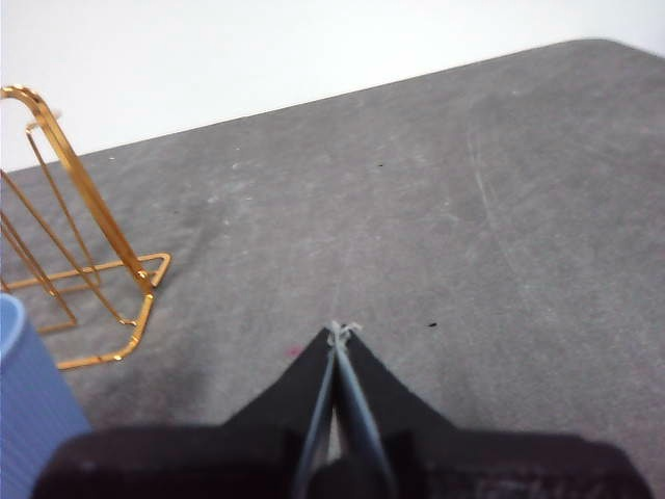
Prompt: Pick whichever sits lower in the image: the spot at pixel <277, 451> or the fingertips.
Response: the spot at pixel <277, 451>

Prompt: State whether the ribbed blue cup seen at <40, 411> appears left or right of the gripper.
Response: left

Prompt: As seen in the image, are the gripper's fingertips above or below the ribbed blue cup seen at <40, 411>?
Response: above

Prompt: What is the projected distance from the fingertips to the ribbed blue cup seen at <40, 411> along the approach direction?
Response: 2.3 inches

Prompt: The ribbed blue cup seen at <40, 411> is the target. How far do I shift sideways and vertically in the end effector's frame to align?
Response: 5.1 inches left, then 2.6 inches down

